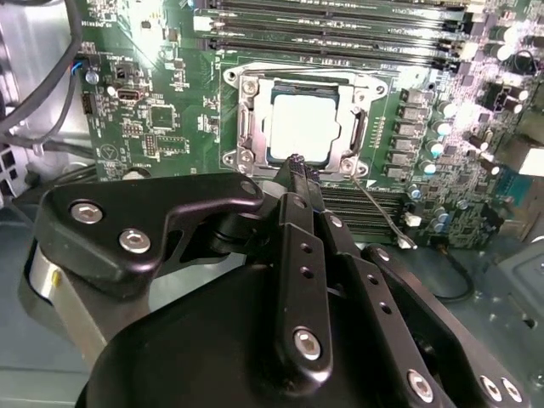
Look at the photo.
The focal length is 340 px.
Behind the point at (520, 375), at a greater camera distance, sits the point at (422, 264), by 3.0 inches.
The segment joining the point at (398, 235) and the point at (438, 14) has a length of 5.7 inches.
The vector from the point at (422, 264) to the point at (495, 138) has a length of 4.0 inches.
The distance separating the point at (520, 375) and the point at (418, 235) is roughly 4.4 inches.
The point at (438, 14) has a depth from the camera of 7.4 inches.
